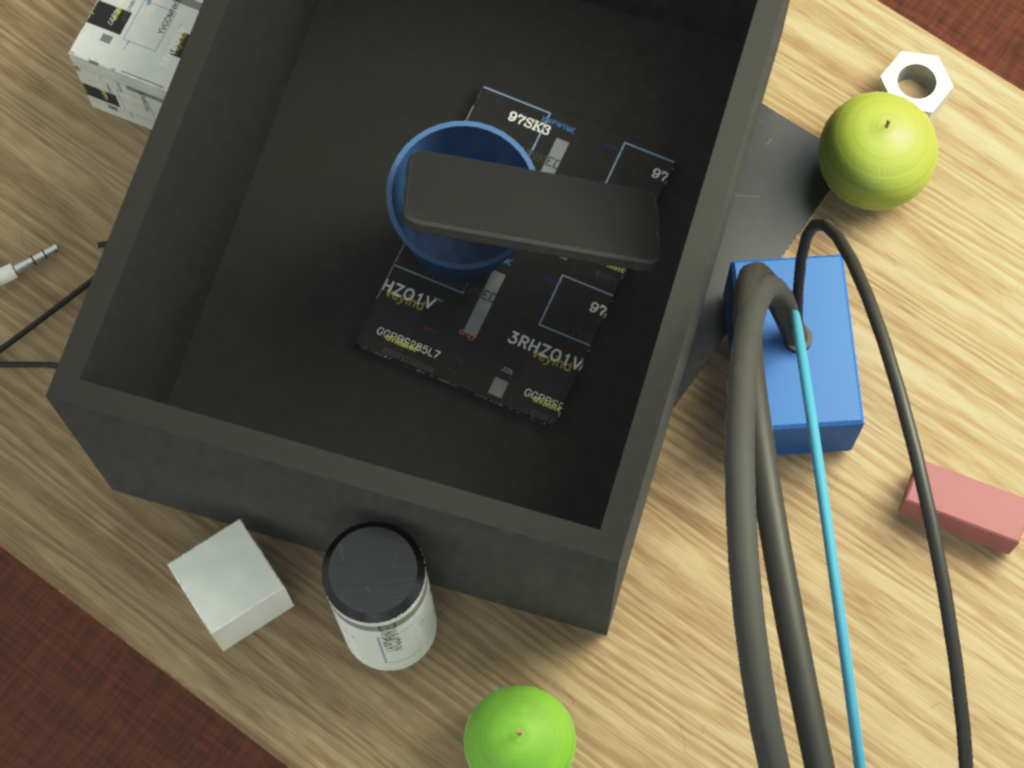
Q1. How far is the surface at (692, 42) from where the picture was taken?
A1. about 1.26 m

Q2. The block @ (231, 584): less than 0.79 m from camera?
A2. no

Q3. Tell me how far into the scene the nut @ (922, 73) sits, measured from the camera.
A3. about 1.24 m

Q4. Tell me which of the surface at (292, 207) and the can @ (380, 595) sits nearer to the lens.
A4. the can @ (380, 595)

